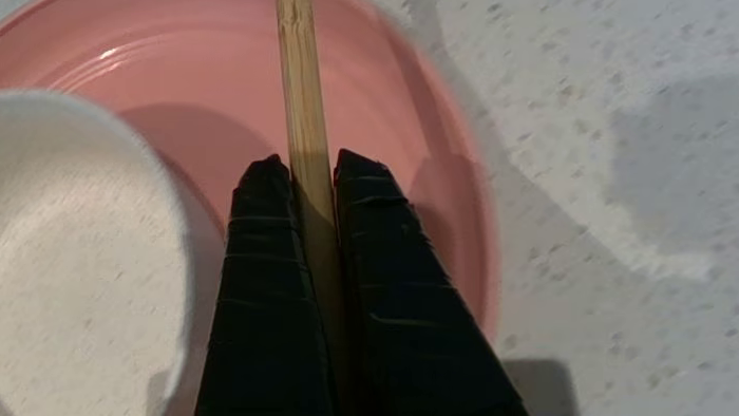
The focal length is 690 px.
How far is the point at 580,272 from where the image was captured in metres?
0.191

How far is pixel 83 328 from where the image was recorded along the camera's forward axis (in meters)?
0.204

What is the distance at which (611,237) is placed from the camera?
7.58 inches

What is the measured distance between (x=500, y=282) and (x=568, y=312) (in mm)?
18

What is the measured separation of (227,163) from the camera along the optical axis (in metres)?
0.215

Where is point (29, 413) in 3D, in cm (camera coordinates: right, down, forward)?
(-10.5, 6.4, 19.8)

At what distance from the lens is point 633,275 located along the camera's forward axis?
0.619 ft

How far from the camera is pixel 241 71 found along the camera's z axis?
0.728 feet

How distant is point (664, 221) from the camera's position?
0.626 feet

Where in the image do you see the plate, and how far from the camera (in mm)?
(183,53), 226 mm

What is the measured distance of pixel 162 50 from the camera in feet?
0.746

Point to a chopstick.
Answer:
[296,16]

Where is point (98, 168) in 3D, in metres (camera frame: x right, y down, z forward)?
(-0.086, -0.013, 0.208)

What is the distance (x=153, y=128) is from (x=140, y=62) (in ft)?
0.081

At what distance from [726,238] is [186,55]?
166 mm
